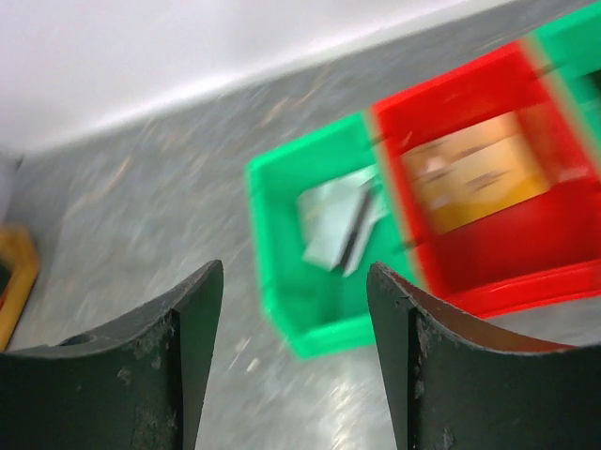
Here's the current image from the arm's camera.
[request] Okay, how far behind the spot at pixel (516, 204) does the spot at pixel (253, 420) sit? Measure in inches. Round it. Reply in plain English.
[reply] I'd say 2 inches.
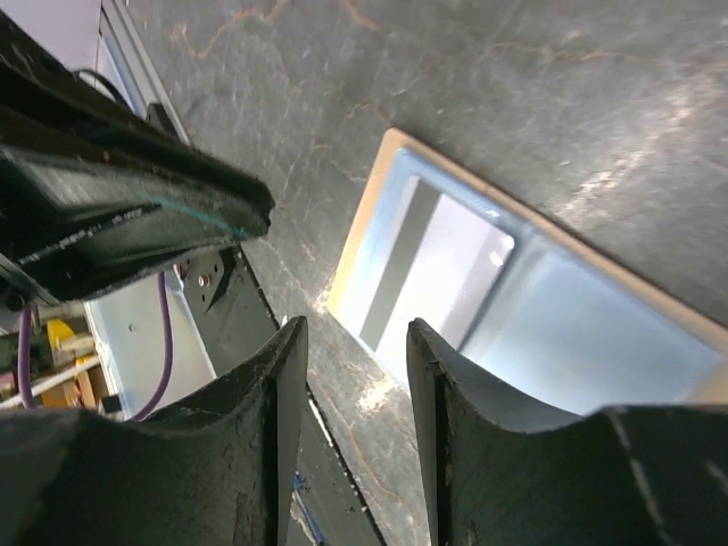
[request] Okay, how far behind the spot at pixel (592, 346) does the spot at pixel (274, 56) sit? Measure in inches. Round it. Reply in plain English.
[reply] I'd say 5 inches.
